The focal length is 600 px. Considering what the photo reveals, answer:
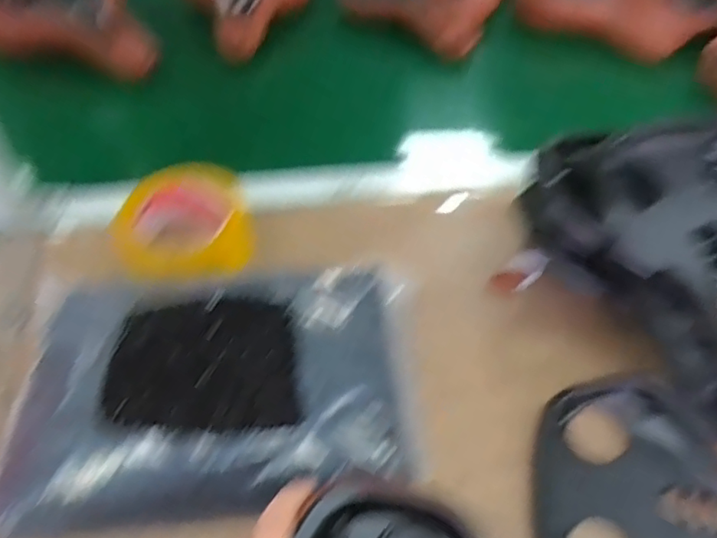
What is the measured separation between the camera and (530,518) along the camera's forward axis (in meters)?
0.420

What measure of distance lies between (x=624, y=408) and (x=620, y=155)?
20.1 cm

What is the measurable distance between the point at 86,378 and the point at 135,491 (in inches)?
4.02

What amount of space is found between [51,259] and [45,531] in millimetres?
252

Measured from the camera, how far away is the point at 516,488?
43.4 cm

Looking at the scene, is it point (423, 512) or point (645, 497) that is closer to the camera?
point (423, 512)

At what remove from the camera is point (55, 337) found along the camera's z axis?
48.3 cm

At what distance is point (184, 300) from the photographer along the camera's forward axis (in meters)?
0.474

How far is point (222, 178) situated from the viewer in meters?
0.598

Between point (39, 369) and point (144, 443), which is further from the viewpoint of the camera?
point (39, 369)

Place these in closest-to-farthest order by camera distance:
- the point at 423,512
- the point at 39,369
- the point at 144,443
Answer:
1. the point at 423,512
2. the point at 144,443
3. the point at 39,369

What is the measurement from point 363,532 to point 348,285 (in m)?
0.213

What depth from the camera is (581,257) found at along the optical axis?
1.586ft

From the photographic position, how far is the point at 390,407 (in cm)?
44.2

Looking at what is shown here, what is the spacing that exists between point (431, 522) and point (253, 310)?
21.1 cm

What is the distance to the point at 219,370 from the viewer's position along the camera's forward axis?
44.6cm

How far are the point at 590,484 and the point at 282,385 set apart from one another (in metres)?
0.241

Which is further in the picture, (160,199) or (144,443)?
(160,199)

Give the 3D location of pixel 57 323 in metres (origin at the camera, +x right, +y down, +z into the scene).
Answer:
(-0.245, 0.045, 0.493)

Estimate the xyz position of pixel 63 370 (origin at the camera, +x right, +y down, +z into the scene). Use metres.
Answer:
(-0.225, 0.078, 0.462)

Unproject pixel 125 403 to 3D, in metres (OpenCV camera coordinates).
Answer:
(-0.163, 0.094, 0.423)

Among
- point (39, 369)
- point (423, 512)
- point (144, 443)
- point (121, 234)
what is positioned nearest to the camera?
point (423, 512)

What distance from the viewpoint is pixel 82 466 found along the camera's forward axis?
0.401 metres
